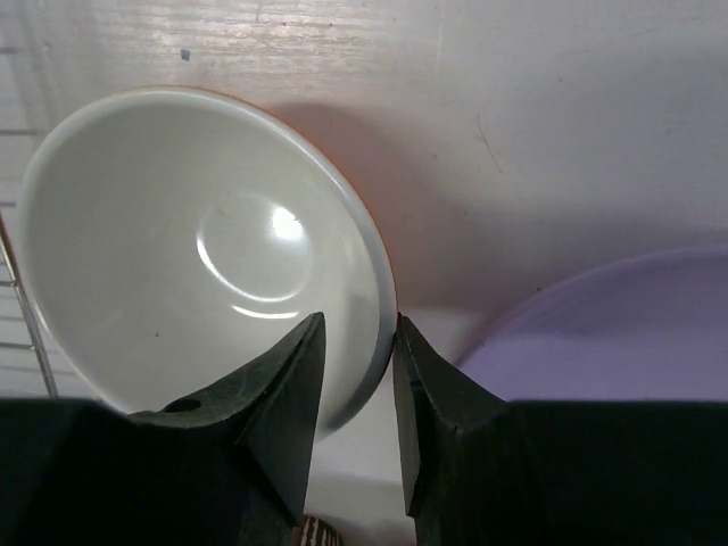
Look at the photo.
(1) Given the surface at (171,42) and the surface at (3,373), return the one closer to the camera.
Solution: From the camera's viewpoint, the closer of the surface at (171,42) and the surface at (3,373) is the surface at (171,42).
(2) Of the surface at (319,22) and the surface at (424,256), is the latter farther from the camera? Write 1 for yes and 0 for no.
Solution: 1
(3) How far back from the lens is the surface at (201,464)? Roughly is fine.
Solution: The scene depth at the surface at (201,464) is 51 millimetres.
